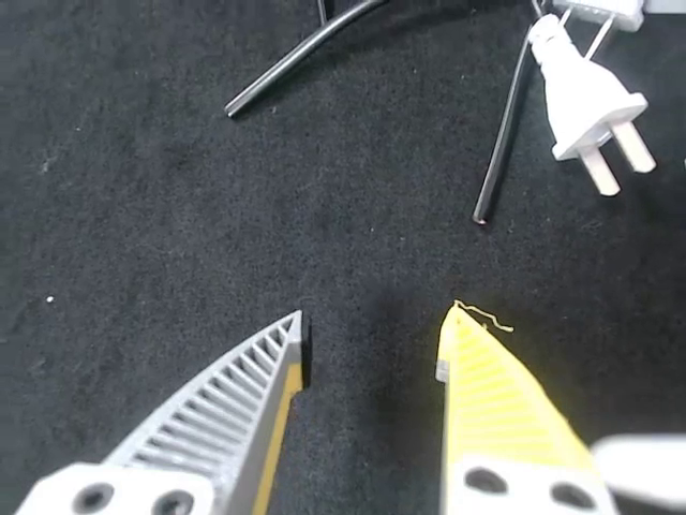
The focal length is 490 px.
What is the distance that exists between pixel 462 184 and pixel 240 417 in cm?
9.4

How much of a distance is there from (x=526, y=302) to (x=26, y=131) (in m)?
0.18

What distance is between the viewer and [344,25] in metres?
0.16

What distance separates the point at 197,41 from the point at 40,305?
0.11 m

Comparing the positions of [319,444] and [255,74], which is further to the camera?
[255,74]

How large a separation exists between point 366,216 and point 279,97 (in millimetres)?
51

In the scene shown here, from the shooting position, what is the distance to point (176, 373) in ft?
0.51

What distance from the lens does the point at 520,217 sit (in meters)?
0.14

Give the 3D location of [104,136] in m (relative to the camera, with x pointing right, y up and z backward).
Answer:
(-0.081, 0.041, -0.175)

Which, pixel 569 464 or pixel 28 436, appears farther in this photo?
pixel 28 436

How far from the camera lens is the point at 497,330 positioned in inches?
5.40

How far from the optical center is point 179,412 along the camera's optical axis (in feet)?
0.30

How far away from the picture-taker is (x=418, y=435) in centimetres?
13.7

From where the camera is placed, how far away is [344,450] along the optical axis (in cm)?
14.0

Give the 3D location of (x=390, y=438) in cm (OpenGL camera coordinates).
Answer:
(1.7, -5.3, -13.8)

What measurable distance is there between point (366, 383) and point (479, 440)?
59mm

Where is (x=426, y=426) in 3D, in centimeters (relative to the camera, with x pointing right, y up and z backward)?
(2.6, -4.9, -13.7)

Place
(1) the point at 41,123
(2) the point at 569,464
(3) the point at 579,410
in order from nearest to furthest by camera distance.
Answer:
(2) the point at 569,464 → (3) the point at 579,410 → (1) the point at 41,123

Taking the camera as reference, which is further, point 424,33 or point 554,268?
point 424,33

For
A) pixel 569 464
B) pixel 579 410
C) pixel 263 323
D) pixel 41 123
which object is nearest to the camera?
pixel 569 464

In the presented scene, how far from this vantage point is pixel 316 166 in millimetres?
157

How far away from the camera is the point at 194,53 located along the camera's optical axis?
174mm

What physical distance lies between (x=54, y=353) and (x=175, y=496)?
0.383 feet
